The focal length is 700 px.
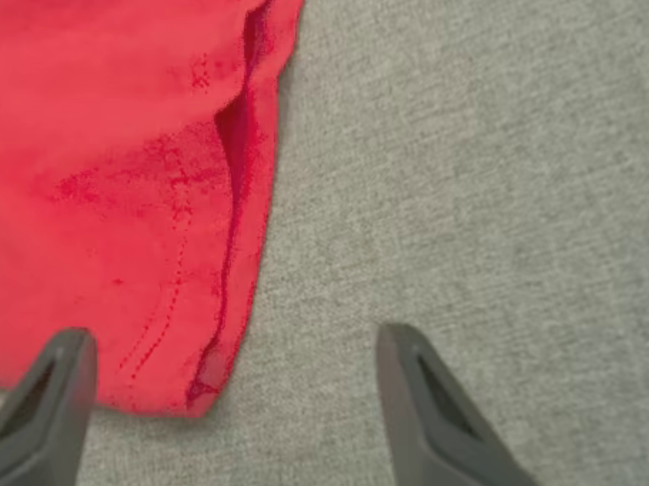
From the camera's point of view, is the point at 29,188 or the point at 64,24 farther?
the point at 64,24

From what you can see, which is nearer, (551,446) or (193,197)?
(551,446)

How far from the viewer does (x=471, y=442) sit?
86 mm

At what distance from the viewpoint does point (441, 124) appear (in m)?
0.159

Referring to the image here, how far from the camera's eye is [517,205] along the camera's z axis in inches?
5.65

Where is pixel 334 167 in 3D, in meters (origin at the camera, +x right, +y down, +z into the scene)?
(0.002, -0.017, 0.163)

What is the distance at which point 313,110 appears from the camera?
0.175 m

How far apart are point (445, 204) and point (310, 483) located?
0.203 ft

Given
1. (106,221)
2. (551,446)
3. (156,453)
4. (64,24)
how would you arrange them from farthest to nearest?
1. (64,24)
2. (106,221)
3. (156,453)
4. (551,446)

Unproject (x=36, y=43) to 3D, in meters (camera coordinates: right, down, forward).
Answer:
(-0.103, -0.072, 0.243)

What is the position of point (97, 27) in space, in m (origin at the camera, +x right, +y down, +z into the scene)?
(-0.075, -0.072, 0.230)

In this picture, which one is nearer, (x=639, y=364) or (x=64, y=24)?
(x=639, y=364)

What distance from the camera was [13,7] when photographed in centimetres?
25.6

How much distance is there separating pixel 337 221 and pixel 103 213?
0.065 metres

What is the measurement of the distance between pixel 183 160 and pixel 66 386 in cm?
9.0

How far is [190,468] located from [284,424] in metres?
0.023

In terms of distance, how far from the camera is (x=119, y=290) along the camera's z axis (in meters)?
0.164

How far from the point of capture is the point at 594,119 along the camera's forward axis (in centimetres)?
14.6

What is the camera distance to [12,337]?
0.547 ft

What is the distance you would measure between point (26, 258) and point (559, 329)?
0.425ft

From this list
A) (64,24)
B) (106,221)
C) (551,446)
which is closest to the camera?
(551,446)

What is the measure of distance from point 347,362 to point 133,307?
53 mm

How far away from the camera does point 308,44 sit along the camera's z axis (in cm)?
18.7
